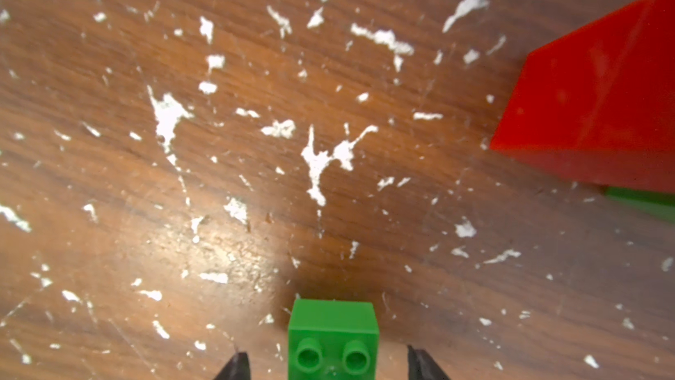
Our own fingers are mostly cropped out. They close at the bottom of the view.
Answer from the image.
Query: Give the straight-line distance between the loose green square lego brick at <332, 357> and the tool tip.
Result: 0.2 in
